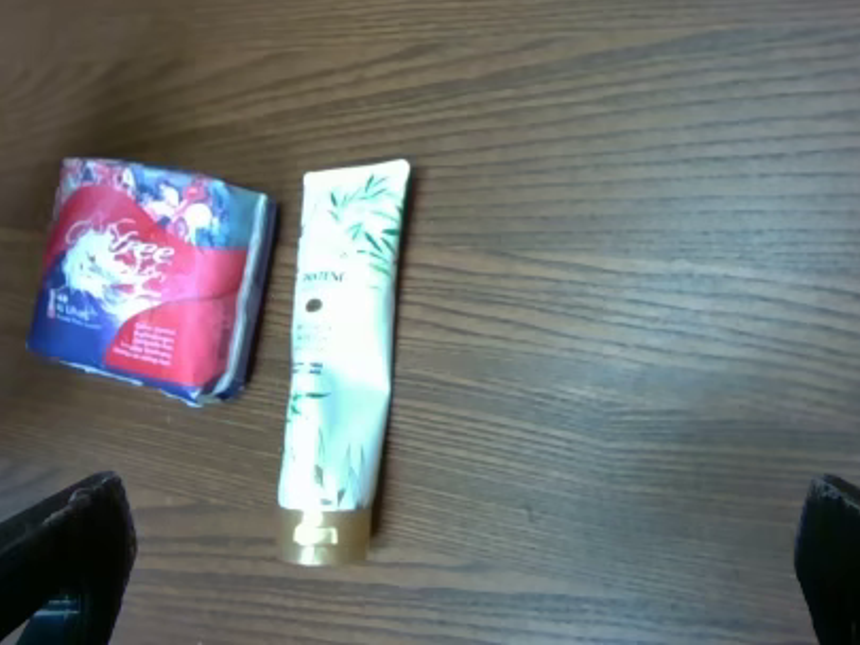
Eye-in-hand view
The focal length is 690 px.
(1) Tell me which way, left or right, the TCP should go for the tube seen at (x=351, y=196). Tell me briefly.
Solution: Left, no doubt.
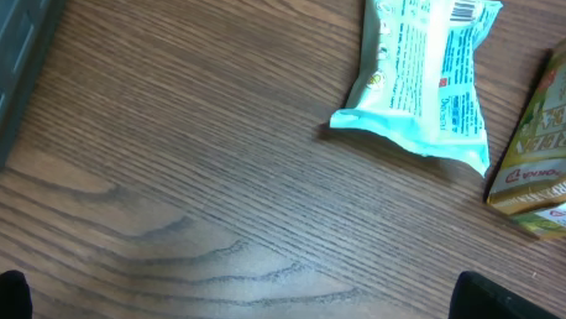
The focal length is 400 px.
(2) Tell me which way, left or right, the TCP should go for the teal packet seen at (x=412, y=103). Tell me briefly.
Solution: Right, no doubt.
